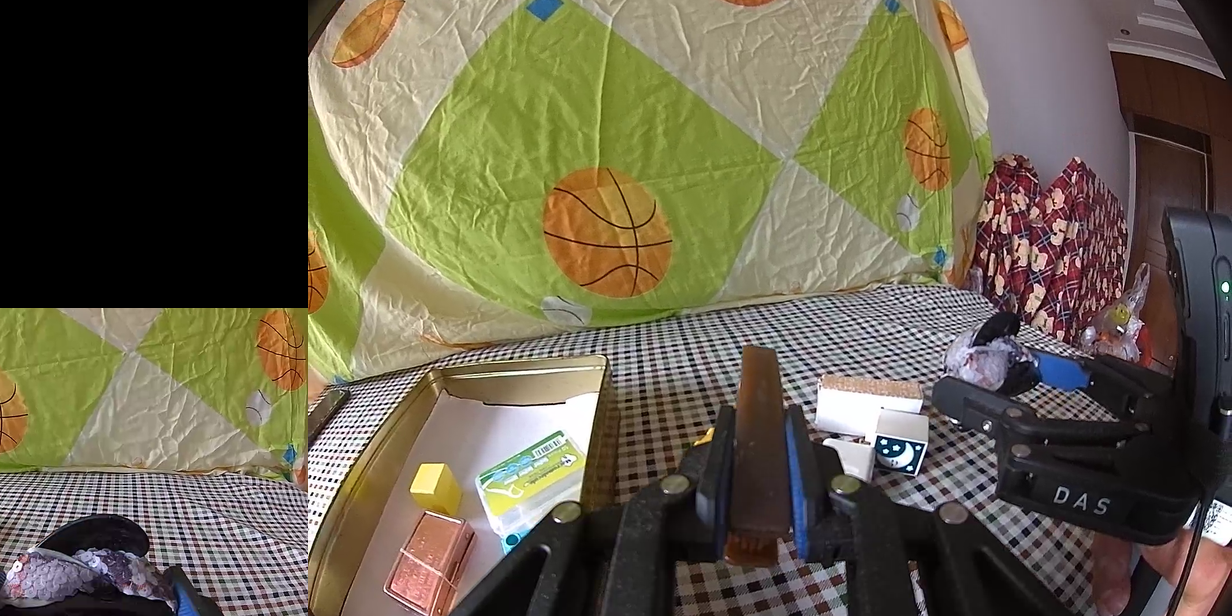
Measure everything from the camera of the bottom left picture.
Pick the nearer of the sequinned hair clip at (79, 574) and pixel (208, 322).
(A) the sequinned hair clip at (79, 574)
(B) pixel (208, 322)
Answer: (A) the sequinned hair clip at (79, 574)
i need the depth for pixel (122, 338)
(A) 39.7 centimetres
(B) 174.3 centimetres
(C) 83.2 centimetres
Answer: (A) 39.7 centimetres
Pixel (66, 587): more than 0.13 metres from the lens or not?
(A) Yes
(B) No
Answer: (B) No
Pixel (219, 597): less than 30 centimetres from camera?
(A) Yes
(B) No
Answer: (A) Yes
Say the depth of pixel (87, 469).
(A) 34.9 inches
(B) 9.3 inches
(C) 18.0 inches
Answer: (C) 18.0 inches
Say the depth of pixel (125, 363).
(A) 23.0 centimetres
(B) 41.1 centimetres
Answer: (B) 41.1 centimetres
